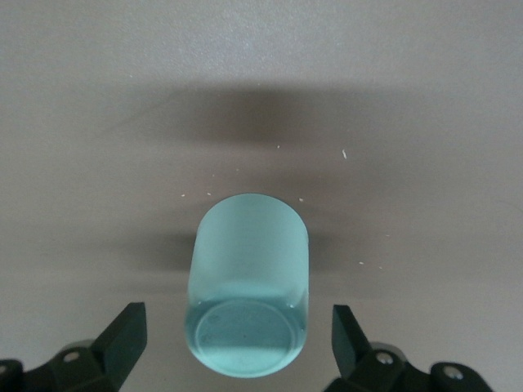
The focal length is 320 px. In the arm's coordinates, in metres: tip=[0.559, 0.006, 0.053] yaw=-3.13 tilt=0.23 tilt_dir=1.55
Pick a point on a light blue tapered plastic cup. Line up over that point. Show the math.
Light blue tapered plastic cup: at (246, 318)
Where the gripper would land: (242, 312)
Error right in the image ~ 0.003 m
Error up in the image ~ 0.017 m
Image right, in the arm's axes = (cos(yaw), sin(yaw)) = (cos(-3.13), sin(-3.13)) = (-1.000, -0.012)
Image up, in the arm's axes = (-sin(yaw), cos(yaw)) = (0.012, -1.000)
Move = error right * image right + error up * image up = 0.003 * (-1.000, -0.012) + 0.017 * (0.012, -1.000) = (-0.003, -0.017) m
Target = tip + move = (0.559, 0.006) + (-0.003, -0.017) = (0.556, -0.011) m
Length of the move = sqrt((-0.003)**2 + (-0.017)**2) = 0.017 m
Lined up to begin with (within 0.02 m)? 0.017 < 0.02, so yes
